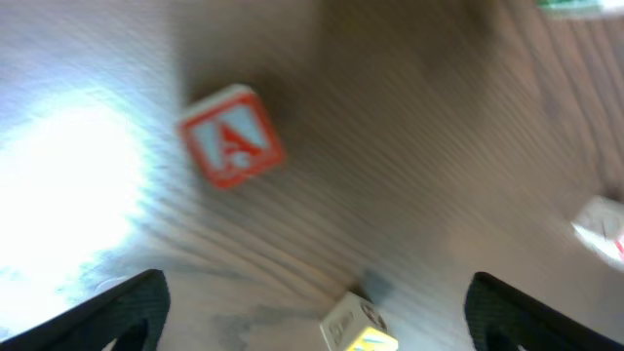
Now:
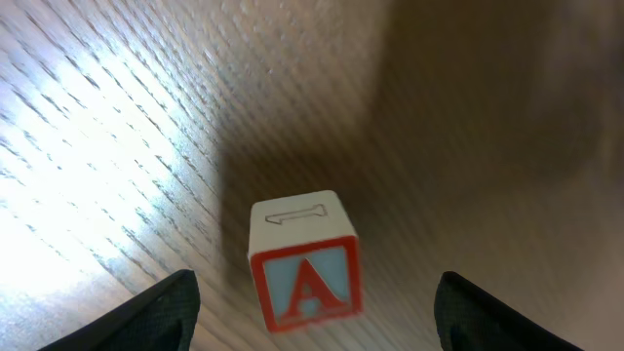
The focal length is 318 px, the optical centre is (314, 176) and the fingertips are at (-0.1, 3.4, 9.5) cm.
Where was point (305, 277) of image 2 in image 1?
[227, 136]
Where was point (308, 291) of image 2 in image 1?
[234, 147]
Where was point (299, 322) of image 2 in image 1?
[238, 174]
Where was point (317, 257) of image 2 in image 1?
[229, 117]
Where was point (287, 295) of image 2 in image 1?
[219, 154]
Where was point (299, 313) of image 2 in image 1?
[234, 167]
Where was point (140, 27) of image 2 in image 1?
out of view
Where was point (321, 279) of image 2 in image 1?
[240, 135]
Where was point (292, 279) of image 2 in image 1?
[217, 138]
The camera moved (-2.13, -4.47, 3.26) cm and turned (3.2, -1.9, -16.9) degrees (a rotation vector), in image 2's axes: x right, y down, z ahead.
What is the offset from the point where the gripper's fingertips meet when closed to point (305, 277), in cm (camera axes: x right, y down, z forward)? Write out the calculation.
In image 1: (227, 136)
Lens distortion: small
Corrected for the turn = (227, 136) rotated by (-3.2, 1.9, 16.9) degrees = (251, 132)
Parallax in y = 132 - 277 = -145 px
Pixels from centre = 132 - 176 = -44 px
Depth = (focal length * move down - pixels from centre * move ahead) / parallax = (318 * (-4.47) - (-44) * 3.26) / (-145) = (-1421.46 - (-143.44)) / (-145) = -1278.02 / (-145) = 8.8 cm
Right of the camera = (x - centre x) * depth / focal length = (305 - 314) * 8.8 / 318 = -0.2 cm
Down from the camera = (y - centre y) * depth / focal length = (277 - 176) * 8.8 / 318 = 2.8 cm
From the fingertips = (right, down, depth) - fingertips = (-0.2, 2.8, 8.8) - (-0.1, 3.4, 9.5) = (-0.1, -0.6, -0.7) cm
Would closing now pinch that exact spot? yes
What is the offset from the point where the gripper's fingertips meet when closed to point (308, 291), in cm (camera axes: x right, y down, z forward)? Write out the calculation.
In image 1: (234, 147)
Lens distortion: small
Corrected for the turn = (234, 147) rotated by (-3.2, 1.9, 16.9) degrees = (254, 145)
Parallax in y = 145 - 291 = -146 px
Pixels from centre = 145 - 176 = -31 px
Depth = (focal length * move down - pixels from centre * move ahead) / parallax = (318 * (-4.47) - (-31) * 3.26) / (-146) = (-1421.46 - (-101.06)) / (-146) = -1320.4 / (-146) = 9.0 cm
Right of the camera = (x - centre x) * depth / focal length = (308 - 314) * 9.0 / 318 = -0.2 cm
Down from the camera = (y - centre y) * depth / focal length = (291 - 176) * 9.0 / 318 = 3.3 cm
From the fingertips = (right, down, depth) - fingertips = (-0.2, 3.3, 9.0) - (-0.1, 3.4, 9.5) = (-0.1, -0.1, -0.5) cm
Would closing now pinch that exact spot? yes
